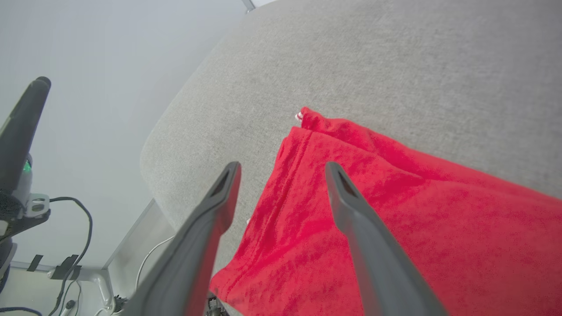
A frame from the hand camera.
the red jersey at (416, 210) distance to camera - 13 cm
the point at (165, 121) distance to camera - 46 cm
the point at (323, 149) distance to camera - 16 cm
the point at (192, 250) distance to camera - 6 cm
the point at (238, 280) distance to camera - 16 cm
